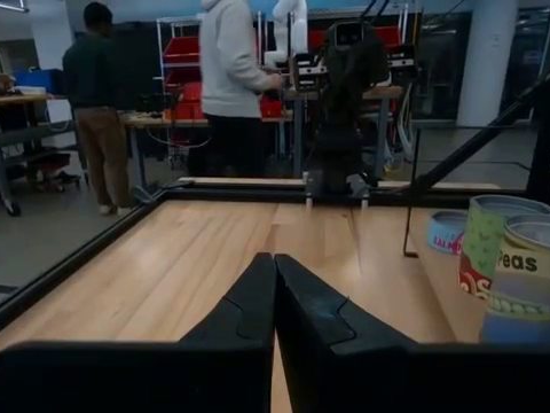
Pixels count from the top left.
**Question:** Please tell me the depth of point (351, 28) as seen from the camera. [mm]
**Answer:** About 580 mm

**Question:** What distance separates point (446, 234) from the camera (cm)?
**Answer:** About 45.3 cm

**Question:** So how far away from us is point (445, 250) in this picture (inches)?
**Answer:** About 17.9 in

